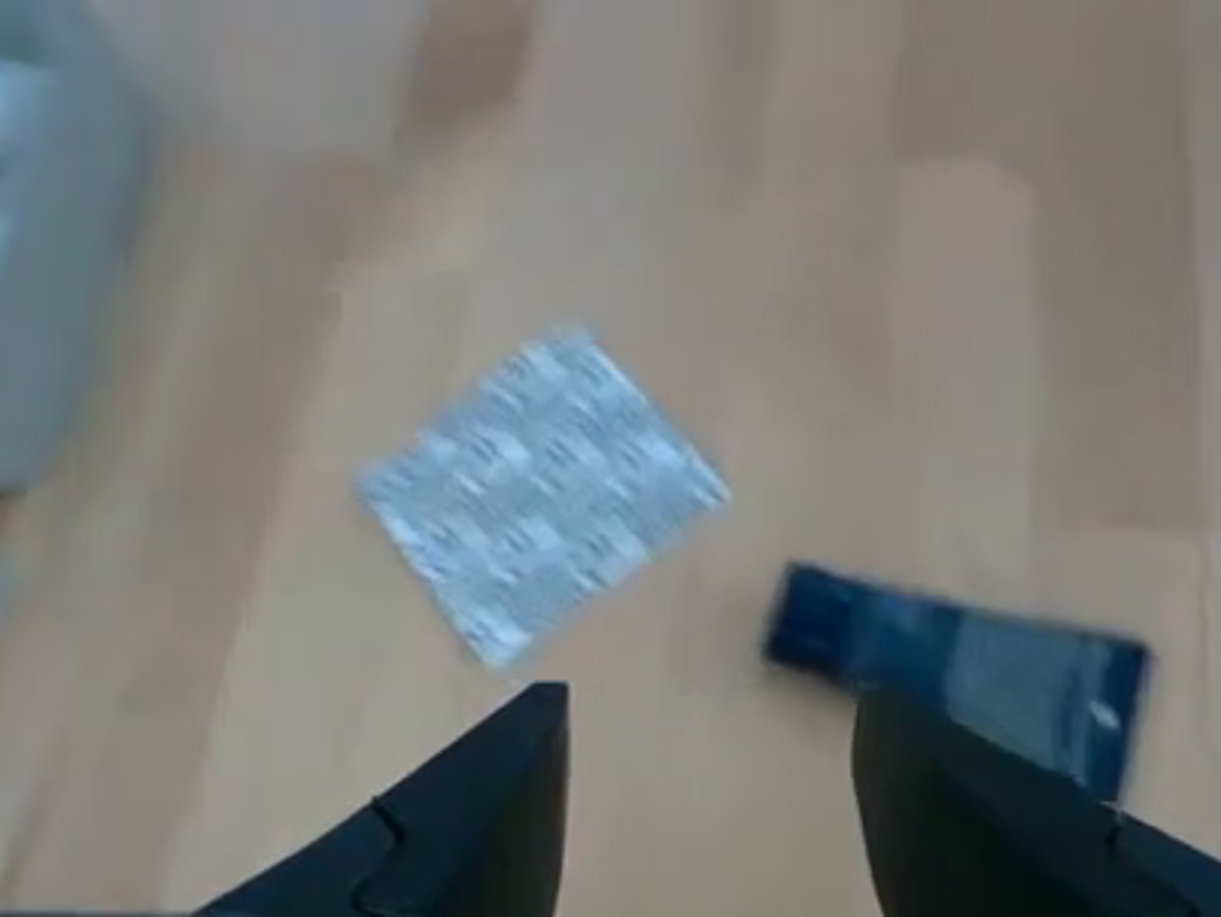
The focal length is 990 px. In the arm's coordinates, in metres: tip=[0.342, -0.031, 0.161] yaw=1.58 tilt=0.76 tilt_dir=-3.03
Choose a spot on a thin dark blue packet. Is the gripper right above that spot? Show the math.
Thin dark blue packet: pixel (1031, 681)
Going straight down, the gripper lands at: (721, 877)
Error right in the picture ≈ 0.083 m
Error up in the picture ≈ 0.047 m
Picture right, in the arm's axes = (cos(yaw), sin(yaw)) = (cos(1.58), sin(1.58)) = (-0.009, 1.000)
Picture up, in the arm's axes = (-sin(yaw), cos(yaw)) = (-1.000, -0.009)
Move = error right × picture right + error up × picture up = 0.083 × (-0.009, 1.000) + 0.047 × (-1.000, -0.009) = (-0.048, 0.083) m
New position = tip + move = (0.342, -0.031) + (-0.048, 0.083) = (0.294, 0.052) m
Length of the move = √((-0.048)² + 0.083²) = 0.096 m
Lined up (within 0.02 m)? 0.096 ≥ 0.02, so no
